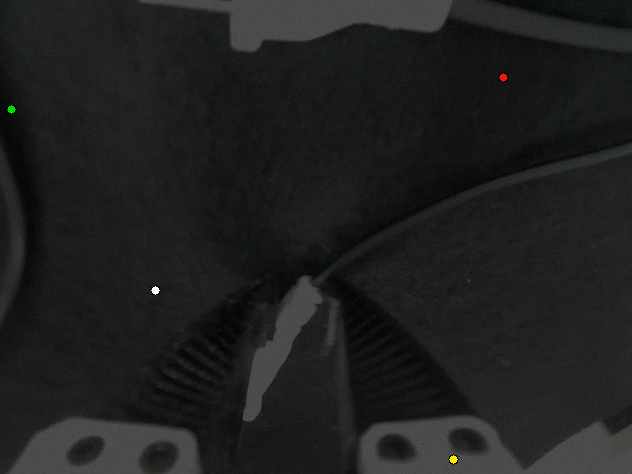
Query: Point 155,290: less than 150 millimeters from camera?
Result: yep
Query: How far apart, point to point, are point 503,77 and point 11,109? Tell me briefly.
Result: The actual distance between point 503,77 and point 11,109 is close to 102 millimeters.
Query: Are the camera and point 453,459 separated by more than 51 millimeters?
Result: yep
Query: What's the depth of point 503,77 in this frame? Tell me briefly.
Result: The camera is separated from point 503,77 by 101 millimeters.
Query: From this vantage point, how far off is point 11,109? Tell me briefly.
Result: In this image, the depth of point 11,109 is roughly 85 millimeters.
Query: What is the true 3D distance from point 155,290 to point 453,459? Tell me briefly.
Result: From point 155,290 to point 453,459 it is 83 millimeters.
